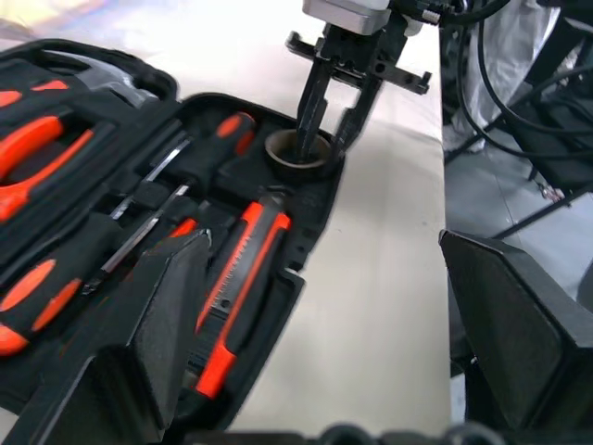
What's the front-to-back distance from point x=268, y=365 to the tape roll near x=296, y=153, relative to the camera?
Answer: About 81 millimetres.
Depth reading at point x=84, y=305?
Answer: About 179 millimetres.
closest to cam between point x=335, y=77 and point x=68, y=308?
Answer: Point x=68, y=308.
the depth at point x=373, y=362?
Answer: About 201 millimetres.
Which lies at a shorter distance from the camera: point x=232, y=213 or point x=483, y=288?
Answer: Point x=483, y=288.
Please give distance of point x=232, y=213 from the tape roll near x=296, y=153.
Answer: About 73 millimetres.
